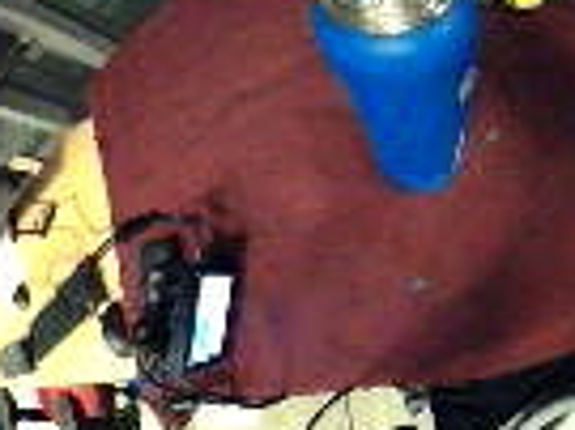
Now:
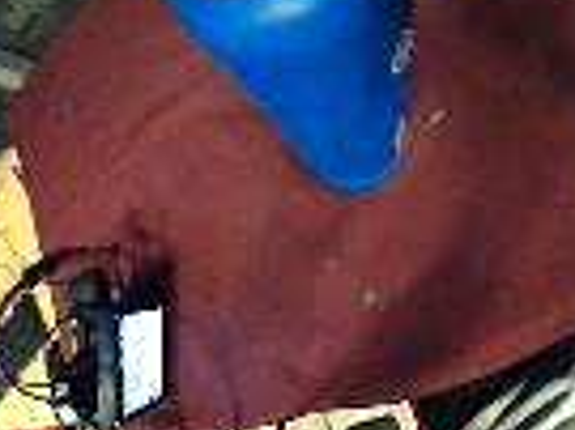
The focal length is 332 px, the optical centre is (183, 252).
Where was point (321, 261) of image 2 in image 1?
[380, 250]
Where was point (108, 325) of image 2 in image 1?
[187, 282]
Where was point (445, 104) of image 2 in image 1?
[500, 125]
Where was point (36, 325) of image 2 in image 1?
[95, 286]
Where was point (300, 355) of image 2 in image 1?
[352, 331]
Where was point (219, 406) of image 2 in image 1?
[270, 371]
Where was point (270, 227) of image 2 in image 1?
[338, 214]
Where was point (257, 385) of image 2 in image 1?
[309, 354]
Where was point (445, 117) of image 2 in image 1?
[498, 136]
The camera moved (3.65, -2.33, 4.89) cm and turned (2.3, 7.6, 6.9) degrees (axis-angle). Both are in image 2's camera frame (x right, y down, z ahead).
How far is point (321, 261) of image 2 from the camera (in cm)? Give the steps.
Same point in image 1: (380, 250)
Lens distortion: too large to triangulate
Depth by eye ≈ 32.8 cm
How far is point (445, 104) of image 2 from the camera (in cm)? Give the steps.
Same point in image 1: (500, 125)
Lens distortion: too large to triangulate
Depth by eye ≈ 25.5 cm
